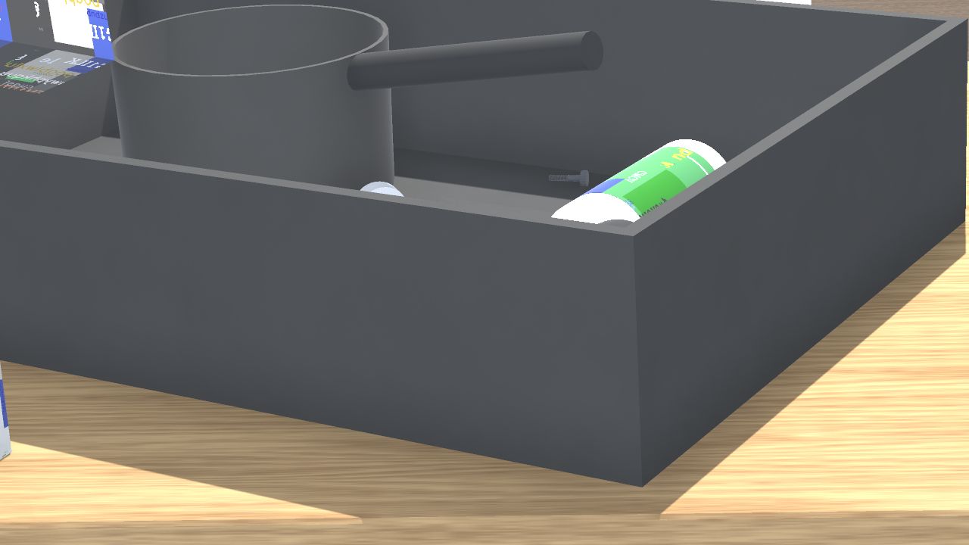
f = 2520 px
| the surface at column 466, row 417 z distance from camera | 1.18 m |
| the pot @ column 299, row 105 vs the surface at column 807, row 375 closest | The surface at column 807, row 375 |
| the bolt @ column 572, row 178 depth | 1.54 m |
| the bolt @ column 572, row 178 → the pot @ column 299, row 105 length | 0.18 m |
